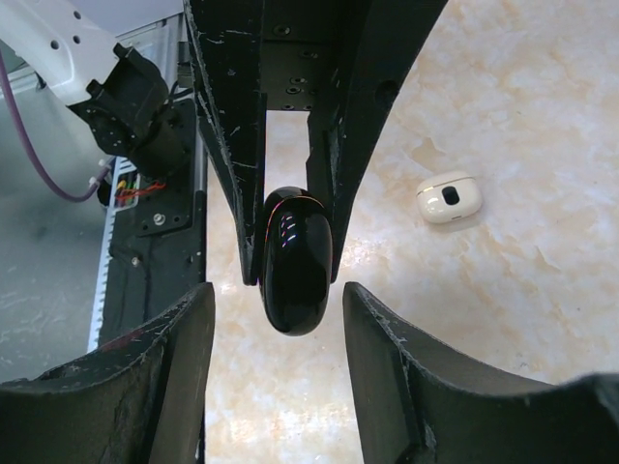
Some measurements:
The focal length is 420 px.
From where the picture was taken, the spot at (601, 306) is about 32 centimeters away.
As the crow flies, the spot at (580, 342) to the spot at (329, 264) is 27 centimeters.
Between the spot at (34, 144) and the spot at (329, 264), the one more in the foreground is the spot at (329, 264).
